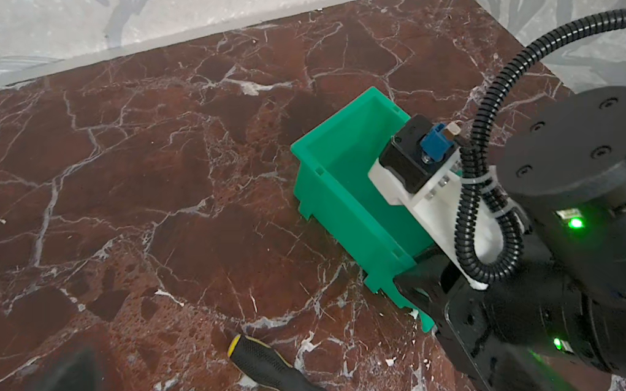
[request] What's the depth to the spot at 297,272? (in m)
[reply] 0.398 m
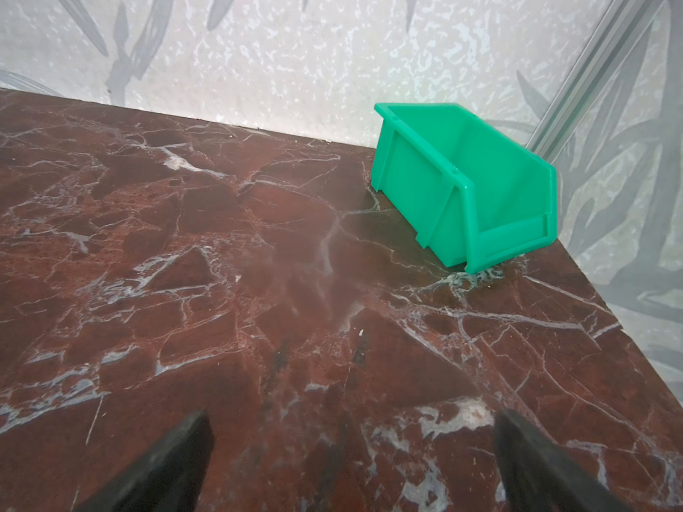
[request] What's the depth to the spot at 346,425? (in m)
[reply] 0.168 m
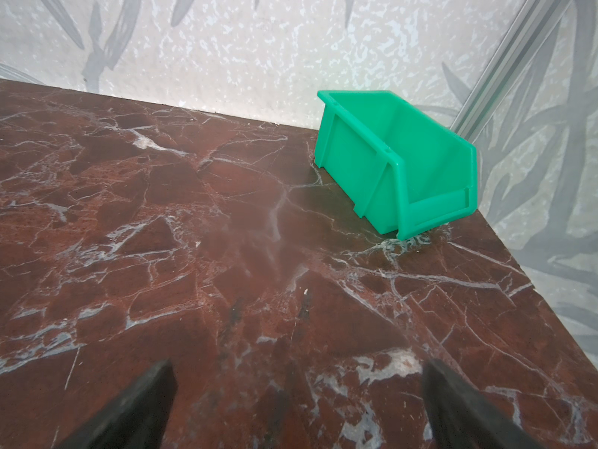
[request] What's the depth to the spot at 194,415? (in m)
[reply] 0.143 m
